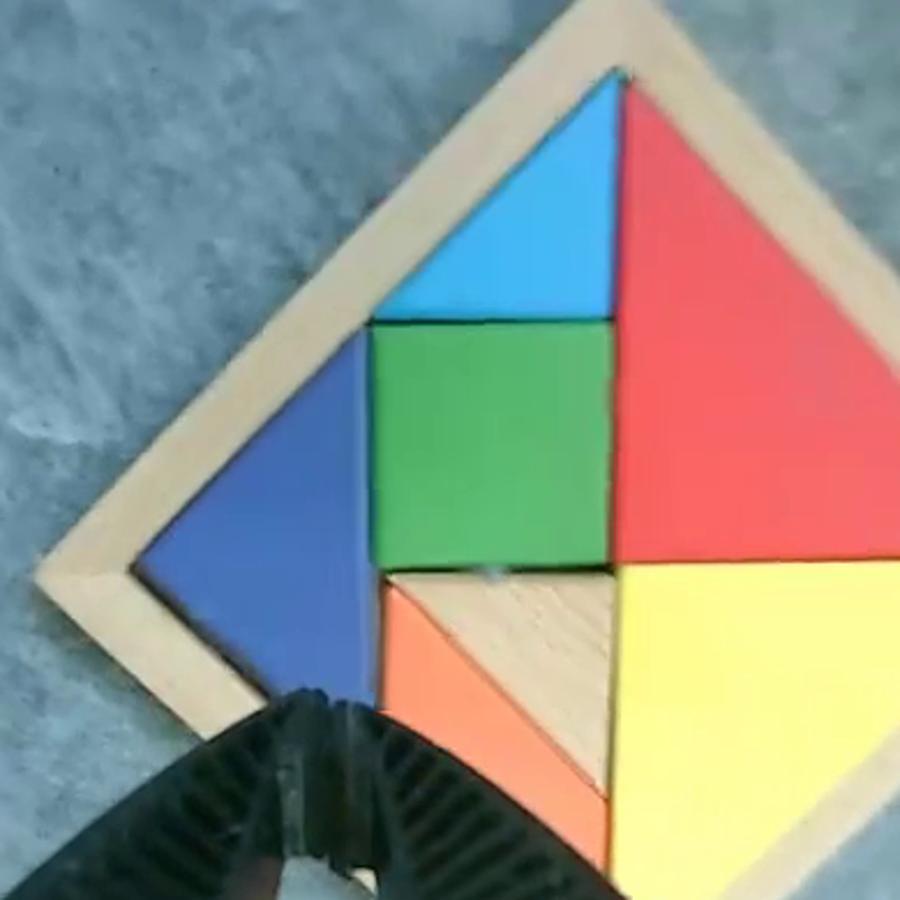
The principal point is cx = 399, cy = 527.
With axes x forward, y left, z up, give the vector in inches that goes from the camera to the green square.
(6.0, -0.5, 0.5)
